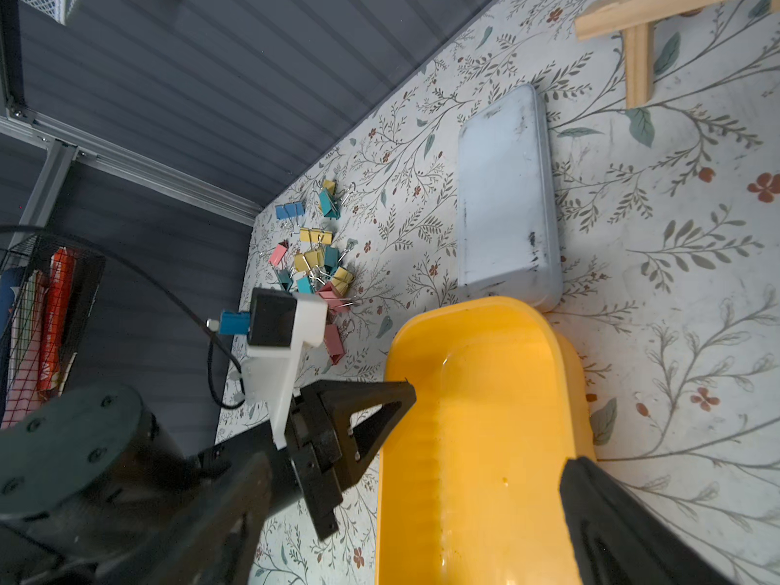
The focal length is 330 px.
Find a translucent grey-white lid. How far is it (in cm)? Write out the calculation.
Location: (503, 202)
Endpoints: (457, 198), (554, 197)
Size in pixels = sqrt((554 - 457)^2 + (198 - 197)^2) = 97 px
True size: about 9.2 cm
Distance = focal length * true size / size in pixels = 330 * 9.2 / 97 = 31.3 cm
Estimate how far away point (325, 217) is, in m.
0.553
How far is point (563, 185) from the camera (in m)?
0.288
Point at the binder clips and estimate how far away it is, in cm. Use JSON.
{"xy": [319, 259], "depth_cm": 53.6}
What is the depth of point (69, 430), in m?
0.151
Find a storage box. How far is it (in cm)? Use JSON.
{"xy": [497, 431], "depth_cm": 27.1}
